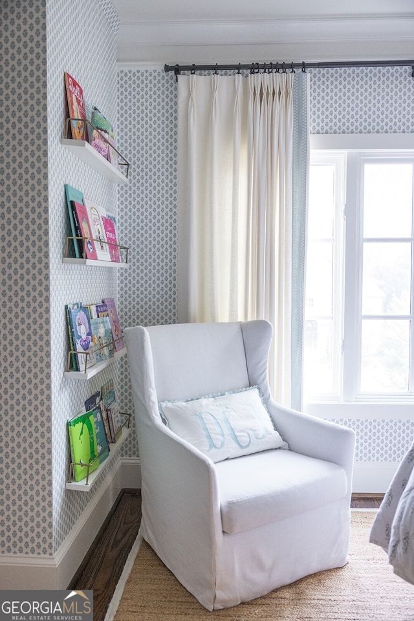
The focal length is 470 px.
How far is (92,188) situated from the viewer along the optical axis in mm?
2316

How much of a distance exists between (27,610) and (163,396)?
964 mm

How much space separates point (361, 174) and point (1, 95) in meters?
1.99

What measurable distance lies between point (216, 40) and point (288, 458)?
91.4 inches

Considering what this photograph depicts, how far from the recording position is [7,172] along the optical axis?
5.67 feet

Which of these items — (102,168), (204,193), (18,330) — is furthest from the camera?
(204,193)

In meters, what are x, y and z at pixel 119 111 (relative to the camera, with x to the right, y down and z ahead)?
(-0.52, -1.18, 2.78)

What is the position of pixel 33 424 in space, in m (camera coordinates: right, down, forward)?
(-0.66, 0.43, 1.78)

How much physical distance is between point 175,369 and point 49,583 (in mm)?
1006

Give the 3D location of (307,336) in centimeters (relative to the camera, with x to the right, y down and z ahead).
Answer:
(62, 16, 291)

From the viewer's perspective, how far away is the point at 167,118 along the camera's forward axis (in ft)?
9.08

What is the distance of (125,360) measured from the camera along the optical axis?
2.85 m

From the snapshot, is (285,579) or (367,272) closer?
(285,579)

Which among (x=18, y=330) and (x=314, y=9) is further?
(x=314, y=9)

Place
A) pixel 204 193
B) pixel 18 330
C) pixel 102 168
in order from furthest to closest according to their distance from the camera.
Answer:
pixel 204 193, pixel 102 168, pixel 18 330

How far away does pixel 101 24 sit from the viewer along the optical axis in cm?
241

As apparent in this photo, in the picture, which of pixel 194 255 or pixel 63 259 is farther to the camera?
pixel 194 255

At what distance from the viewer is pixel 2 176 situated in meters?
1.73

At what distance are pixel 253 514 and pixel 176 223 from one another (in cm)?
170

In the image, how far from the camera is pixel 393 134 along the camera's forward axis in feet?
8.89

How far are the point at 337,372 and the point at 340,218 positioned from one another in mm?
944

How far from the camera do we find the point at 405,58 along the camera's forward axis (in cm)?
270

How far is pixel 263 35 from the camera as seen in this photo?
2.68 meters
